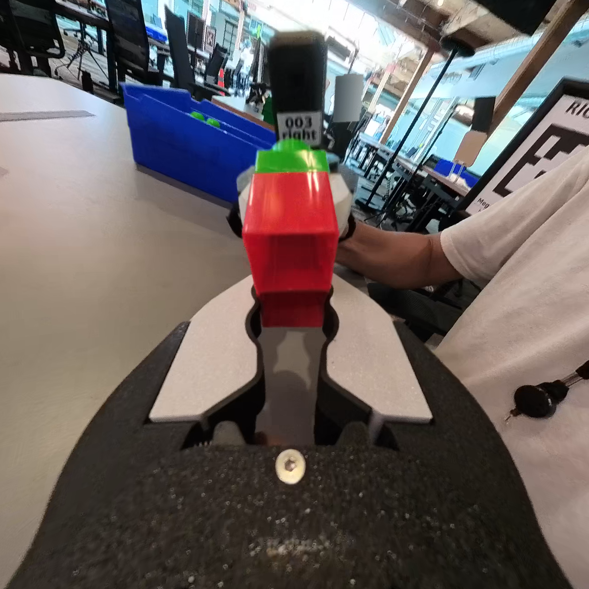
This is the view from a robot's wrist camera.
Does pixel 8,520 lie farther from the camera than pixel 179,158? Yes or no?
Answer:
No.
Need the closer of pixel 342,14 and pixel 356,339 to the camera.
Answer:
Looks like pixel 356,339.
how far away is pixel 199,347 from the camera in this shot
Measure in cm. A rough figure will do.
Answer:
Depth: 8 cm.
What's the distance from my viewpoint to pixel 502,309? Measure in cm. A rough figure will do.
Answer:
Estimated at 32 cm.
how far is it pixel 342,14 to pixel 502,309
Measure in cm. A rough figure will do.
Answer:
roughly 715 cm
What's the camera depth reading for pixel 378,238? Measure in cm. A rough figure will do.
Answer:
Roughly 38 cm from the viewpoint.
Measure how far pixel 356,339 and pixel 199,347 are from each other. Measure in cm. A rough figure will do.
Answer:
It's about 5 cm.
How far are pixel 378,238 and pixel 8,520 from each other? Measure in cm. A rough figure will do.
Answer:
Roughly 42 cm.
